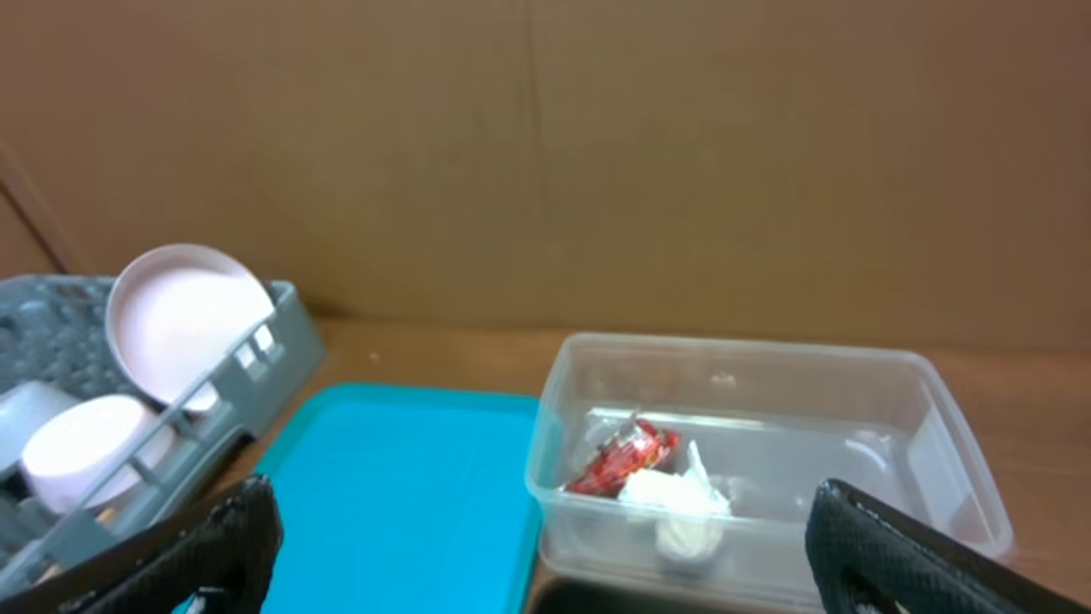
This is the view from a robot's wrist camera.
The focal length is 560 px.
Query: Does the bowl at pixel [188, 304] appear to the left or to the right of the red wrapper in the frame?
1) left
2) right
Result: 1
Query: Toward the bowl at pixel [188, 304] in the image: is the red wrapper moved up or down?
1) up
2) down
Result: 1
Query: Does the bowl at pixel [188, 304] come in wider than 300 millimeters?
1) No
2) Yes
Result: 1
